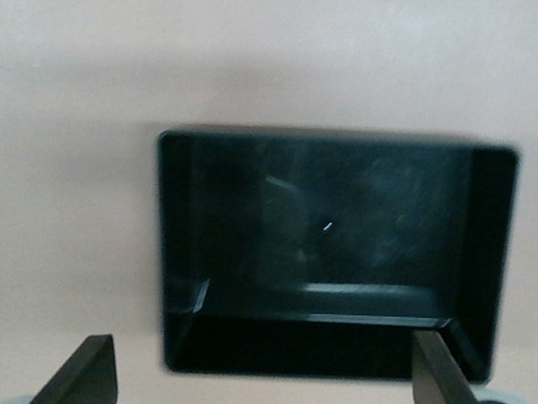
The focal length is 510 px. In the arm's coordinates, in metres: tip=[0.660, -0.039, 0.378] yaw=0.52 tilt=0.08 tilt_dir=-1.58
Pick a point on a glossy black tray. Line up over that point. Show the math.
Glossy black tray: pixel (313, 246)
Where the gripper would land: (298, 149)
Offset right in the image ≈ 0.014 m
Offset up in the image ≈ -0.108 m
Image right, in the arm's axes = (cos(yaw), sin(yaw)) = (cos(0.52), sin(0.52)) = (0.868, 0.497)
Image up, in the arm's axes = (-sin(yaw), cos(yaw)) = (-0.497, 0.868)
Move = offset right · image right + offset up · image up = 0.014 · (0.868, 0.497) + (-0.108) · (-0.497, 0.868) = (0.066, -0.087) m
Goal = tip + move = (0.660, -0.039) + (0.066, -0.087) = (0.726, -0.126) m
Distance to move = √(0.066² + (-0.087)²) = 0.109 m
Lined up already (within 0.02 m)? 0.109 ≥ 0.02, so no
